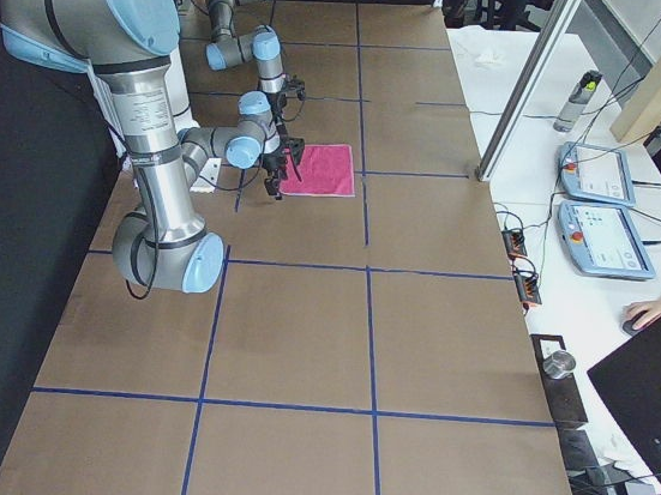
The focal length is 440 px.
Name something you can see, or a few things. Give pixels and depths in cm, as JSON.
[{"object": "black box under cup", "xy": [565, 404], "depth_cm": 105.3}, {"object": "small metal cup", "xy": [558, 364], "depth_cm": 107.9}, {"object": "crumpled white tissue", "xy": [488, 56], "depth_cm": 203.9}, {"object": "aluminium frame post", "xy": [564, 14], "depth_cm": 101.4}, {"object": "grey water bottle", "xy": [584, 89], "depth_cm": 162.6}, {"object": "black monitor corner", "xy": [634, 380], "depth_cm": 87.9}]
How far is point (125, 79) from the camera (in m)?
0.65
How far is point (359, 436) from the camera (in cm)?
97.5
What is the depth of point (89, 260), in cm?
124.5
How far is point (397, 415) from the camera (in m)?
1.00
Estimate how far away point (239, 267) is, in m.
1.24
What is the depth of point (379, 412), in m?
1.00
